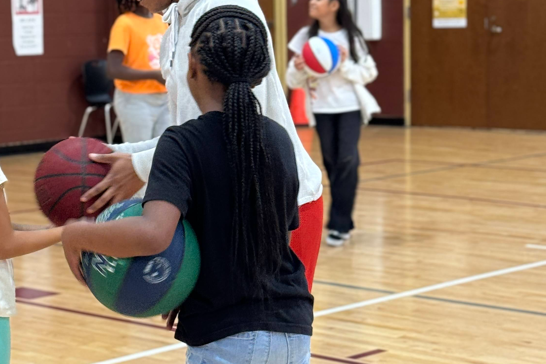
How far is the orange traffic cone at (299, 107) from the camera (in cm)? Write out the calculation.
Endpoints: (296, 88), (300, 125)
Physical size ≈ 35.6 cm
Apparent size = √((300 − 296)² + (125 − 88)²) = 37 px
Focal length ≈ 1060 px
Distance from the camera = focal length × physical size ÷ apparent size = 1060 × 35.6 ÷ 37 = 1019.9 cm
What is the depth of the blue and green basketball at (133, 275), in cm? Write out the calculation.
Endpoints: (138, 198), (139, 318)
Physical size ≈ 20.5 cm
Apparent size = √((139 − 138)² + (318 − 198)²) = 120 px
Distance from the camera = focal length × physical size ÷ apparent size = 1060 × 20.5 ÷ 120 = 181.1 cm
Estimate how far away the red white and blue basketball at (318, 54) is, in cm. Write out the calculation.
Endpoints: (319, 35), (319, 76)
Physical size ≈ 21.7 cm
Apparent size = 76 − 35 = 41 px
Distance from the camera = focal length × physical size ÷ apparent size = 1060 × 21.7 ÷ 41 = 561.0 cm
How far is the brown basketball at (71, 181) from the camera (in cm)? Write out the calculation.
Endpoints: (62, 140), (62, 225)
Physical size ≈ 17.6 cm
Apparent size = 225 − 140 = 85 px
Distance from the camera = focal length × physical size ÷ apparent size = 1060 × 17.6 ÷ 85 = 219.5 cm
